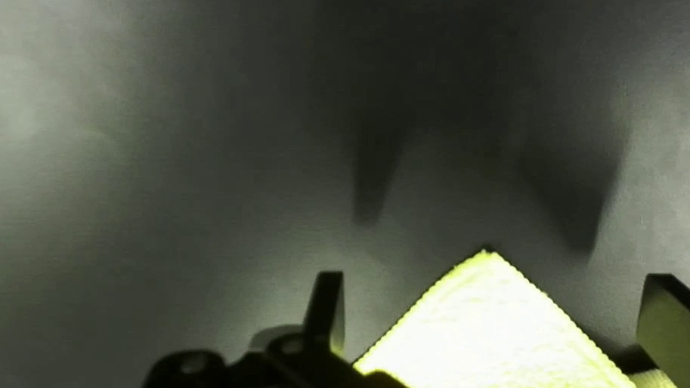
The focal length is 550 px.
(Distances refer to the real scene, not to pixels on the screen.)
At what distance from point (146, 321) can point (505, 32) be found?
0.163 meters

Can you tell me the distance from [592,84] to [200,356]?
5.14 inches

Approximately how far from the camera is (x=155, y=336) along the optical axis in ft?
0.707

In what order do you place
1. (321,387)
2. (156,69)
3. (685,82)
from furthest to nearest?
(156,69)
(685,82)
(321,387)

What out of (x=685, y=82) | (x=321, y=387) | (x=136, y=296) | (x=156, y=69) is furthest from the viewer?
(x=136, y=296)

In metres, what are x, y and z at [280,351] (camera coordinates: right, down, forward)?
(-0.013, 0.032, 0.113)

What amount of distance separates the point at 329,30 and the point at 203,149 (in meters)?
0.057

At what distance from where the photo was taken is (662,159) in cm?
16.5

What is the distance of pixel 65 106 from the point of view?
0.616 ft

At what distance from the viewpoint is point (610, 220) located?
17.4cm

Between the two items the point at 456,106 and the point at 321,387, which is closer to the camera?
the point at 321,387

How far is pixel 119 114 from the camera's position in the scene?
0.612 feet

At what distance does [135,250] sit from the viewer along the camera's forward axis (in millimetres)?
204

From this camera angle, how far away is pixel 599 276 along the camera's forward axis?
0.181 meters

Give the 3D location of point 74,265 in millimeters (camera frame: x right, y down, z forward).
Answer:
(-98, 26, 210)

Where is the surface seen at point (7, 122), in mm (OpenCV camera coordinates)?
(-110, -23, 193)

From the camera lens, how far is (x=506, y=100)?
16.6cm

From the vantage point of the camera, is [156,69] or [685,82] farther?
[156,69]

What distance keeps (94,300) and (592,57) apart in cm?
19.2

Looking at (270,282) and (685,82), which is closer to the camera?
(685,82)

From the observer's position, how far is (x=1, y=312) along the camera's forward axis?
22.2 centimetres

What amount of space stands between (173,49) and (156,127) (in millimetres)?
26

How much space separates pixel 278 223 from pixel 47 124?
81 millimetres
